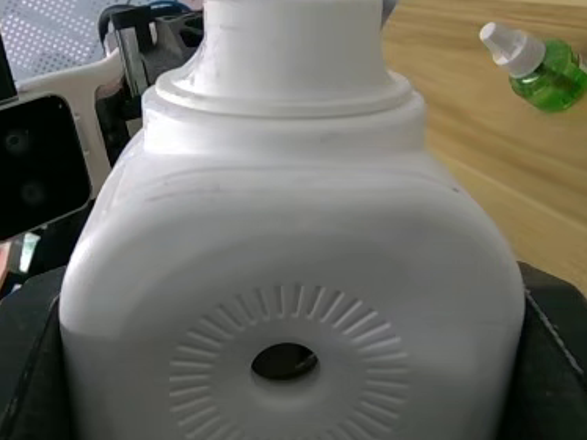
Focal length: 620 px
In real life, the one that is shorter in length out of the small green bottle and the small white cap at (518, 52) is the small white cap.
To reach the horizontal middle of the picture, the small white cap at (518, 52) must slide left.
